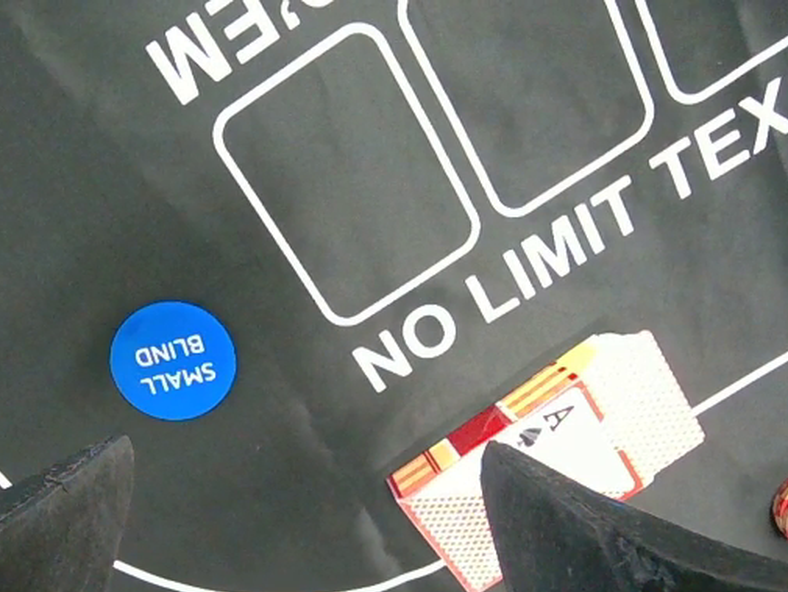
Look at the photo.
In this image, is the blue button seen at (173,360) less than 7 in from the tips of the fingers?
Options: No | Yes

Yes

